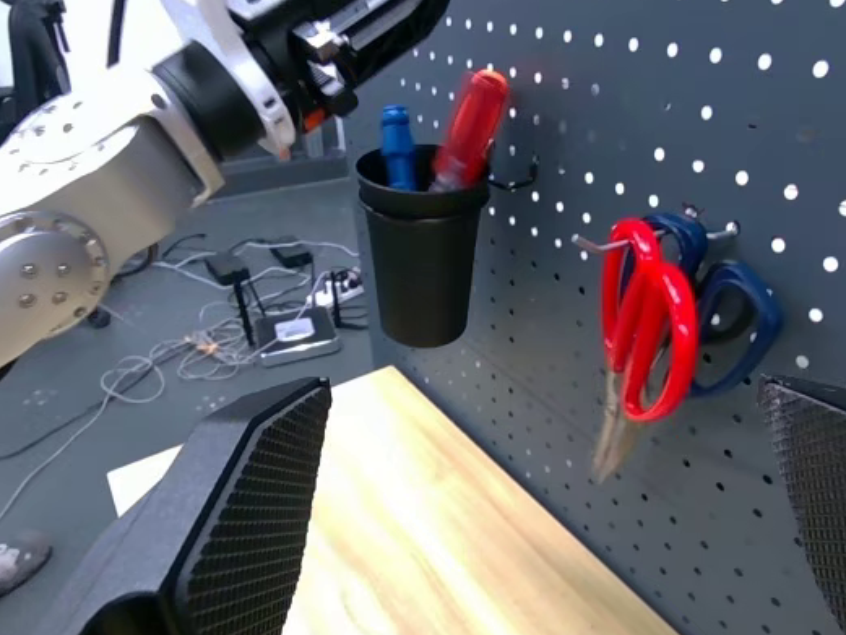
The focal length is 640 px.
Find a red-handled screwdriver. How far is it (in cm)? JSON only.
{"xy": [460, 163], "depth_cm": 35.6}
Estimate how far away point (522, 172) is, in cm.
39.2
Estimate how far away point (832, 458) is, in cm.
8.5
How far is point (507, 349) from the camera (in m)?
0.487
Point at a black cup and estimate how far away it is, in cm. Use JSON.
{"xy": [419, 231], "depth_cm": 35.7}
